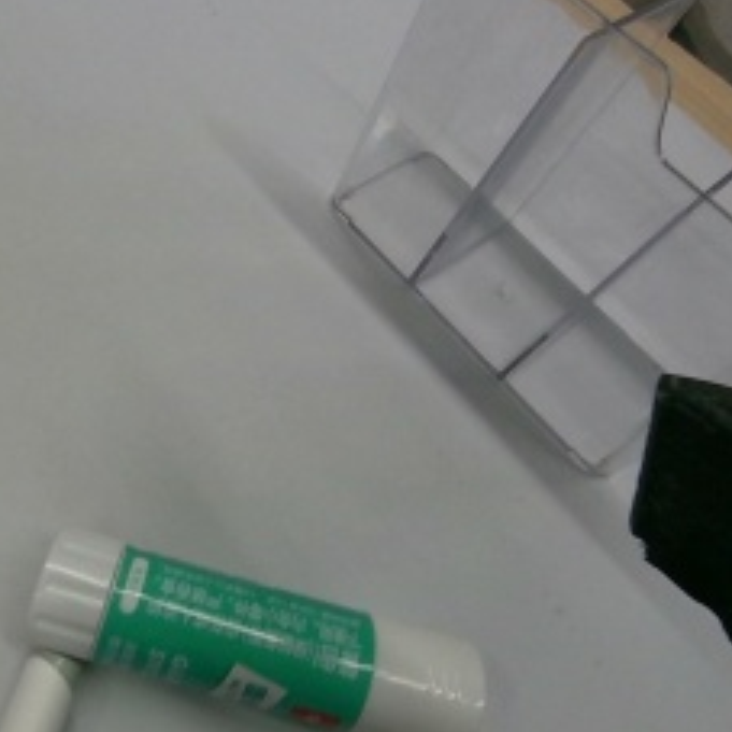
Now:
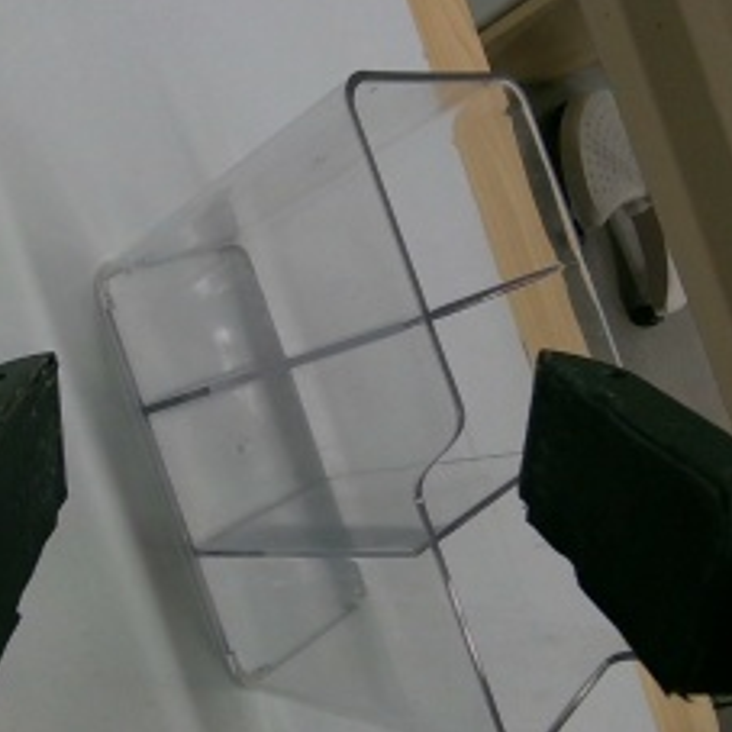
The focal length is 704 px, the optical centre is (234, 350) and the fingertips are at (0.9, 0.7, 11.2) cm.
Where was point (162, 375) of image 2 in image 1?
[408, 254]
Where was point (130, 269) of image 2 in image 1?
[353, 192]
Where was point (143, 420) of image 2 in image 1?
[411, 295]
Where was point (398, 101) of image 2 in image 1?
out of view
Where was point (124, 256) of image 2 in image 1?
[342, 184]
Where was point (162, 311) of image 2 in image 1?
[390, 212]
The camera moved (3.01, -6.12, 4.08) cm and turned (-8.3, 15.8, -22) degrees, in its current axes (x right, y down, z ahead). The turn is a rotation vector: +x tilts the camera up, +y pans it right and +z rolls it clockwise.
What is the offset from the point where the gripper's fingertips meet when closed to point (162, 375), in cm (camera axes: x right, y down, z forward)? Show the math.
Same point in image 1: (408, 254)
Lens distortion: small
Without the rotation = (408, 254) rotated by (8.3, -15.8, 22) degrees = (259, 190)
Parallax in y = 190 - 375 = -185 px
Pixels from centre = 190 - 350 = -160 px
Depth = (focal length * move down - pixels from centre * move ahead) / parallax = (704 * (-6.12) - (-160) * 4.08) / (-185) = (-4308.48 - (-652.8)) / (-185) = -3655.68 / (-185) = 19.8 cm
Right of the camera = (x - centre x) * depth / focal length = (162 - 234) * 19.8 / 704 = -2.0 cm
Down from the camera = (y - centre y) * depth / focal length = (375 - 350) * 19.8 / 704 = 0.7 cm
Offset = (right, down, depth) - fingertips = (-2.0, 0.7, 19.8) - (0.9, 0.7, 11.2) = (-2.9, 0.0, 8.6) cm
Between the fingers? no
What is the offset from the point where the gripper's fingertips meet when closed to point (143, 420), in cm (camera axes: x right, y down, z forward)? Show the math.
Same point in image 1: (411, 295)
Lens distortion: small
Without the rotation = (411, 295) rotated by (8.3, -15.8, 22) degrees = (246, 229)
Parallax in y = 229 - 420 = -191 px
Pixels from centre = 229 - 350 = -121 px
Depth = (focal length * move down - pixels from centre * move ahead) / parallax = (704 * (-6.12) - (-121) * 4.08) / (-191) = (-4308.48 - (-493.68)) / (-191) = -3814.8 / (-191) = 20.0 cm
Right of the camera = (x - centre x) * depth / focal length = (143 - 234) * 20.0 / 704 = -2.6 cm
Down from the camera = (y - centre y) * depth / focal length = (420 - 350) * 20.0 / 704 = 2.0 cm
Offset = (right, down, depth) - fingertips = (-2.6, 2.0, 20.0) - (0.9, 0.7, 11.2) = (-3.5, 1.3, 8.8) cm
Between the fingers? no
